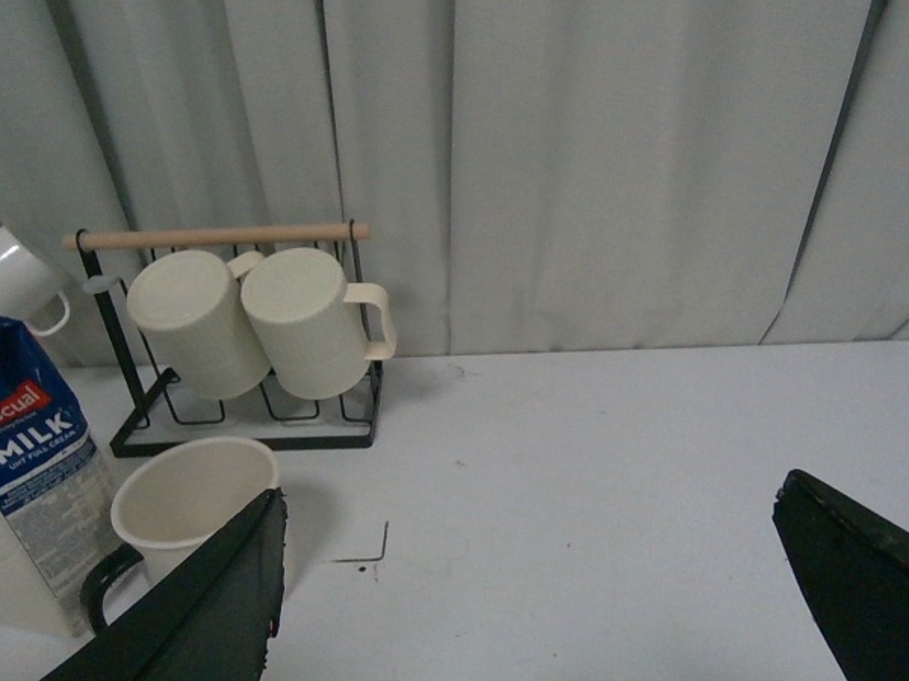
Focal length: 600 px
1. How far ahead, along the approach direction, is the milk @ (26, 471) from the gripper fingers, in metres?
Around 0.172 m.
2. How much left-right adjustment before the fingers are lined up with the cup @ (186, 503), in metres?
0.189 m to the left.
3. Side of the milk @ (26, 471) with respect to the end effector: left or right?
Left.
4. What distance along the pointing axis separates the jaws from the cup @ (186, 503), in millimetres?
Around 221 mm.
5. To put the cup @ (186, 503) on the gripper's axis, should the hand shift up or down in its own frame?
Down.
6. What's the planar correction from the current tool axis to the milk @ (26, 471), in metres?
0.242 m to the left and 0.145 m down.
